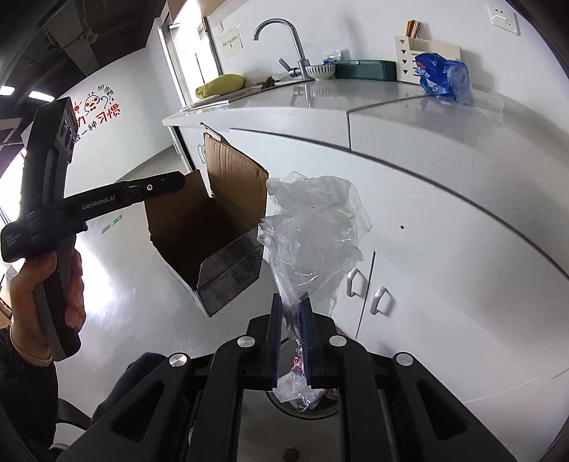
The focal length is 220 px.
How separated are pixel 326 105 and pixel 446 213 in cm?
19.7

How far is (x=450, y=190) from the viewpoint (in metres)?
0.17

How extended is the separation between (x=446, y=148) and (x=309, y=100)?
0.741 ft

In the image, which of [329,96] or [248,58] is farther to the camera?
[248,58]

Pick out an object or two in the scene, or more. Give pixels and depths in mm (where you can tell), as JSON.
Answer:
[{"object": "blue plastic bag", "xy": [444, 76]}, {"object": "round bin", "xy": [302, 401], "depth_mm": 466}, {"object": "box", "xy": [210, 227]}, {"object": "crumpled clear plastic bag", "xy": [313, 227]}]

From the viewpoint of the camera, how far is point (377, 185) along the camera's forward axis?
0.831 feet

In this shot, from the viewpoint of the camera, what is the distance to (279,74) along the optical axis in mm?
952

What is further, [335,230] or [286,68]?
[286,68]

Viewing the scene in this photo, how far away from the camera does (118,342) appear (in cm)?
95.4

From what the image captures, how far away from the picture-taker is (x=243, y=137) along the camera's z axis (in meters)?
0.46

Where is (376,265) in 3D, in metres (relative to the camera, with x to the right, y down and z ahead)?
(0.166, 0.035, 0.376)

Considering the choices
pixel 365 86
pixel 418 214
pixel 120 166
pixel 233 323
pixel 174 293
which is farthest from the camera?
pixel 120 166

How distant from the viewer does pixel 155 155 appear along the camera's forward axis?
12.964ft

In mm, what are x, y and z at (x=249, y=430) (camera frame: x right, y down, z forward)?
(-128, 675, 587)

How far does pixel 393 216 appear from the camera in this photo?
0.871 feet

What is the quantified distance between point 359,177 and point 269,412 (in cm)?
80.0

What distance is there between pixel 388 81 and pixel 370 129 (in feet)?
1.69

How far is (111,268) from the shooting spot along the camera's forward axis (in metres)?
1.48
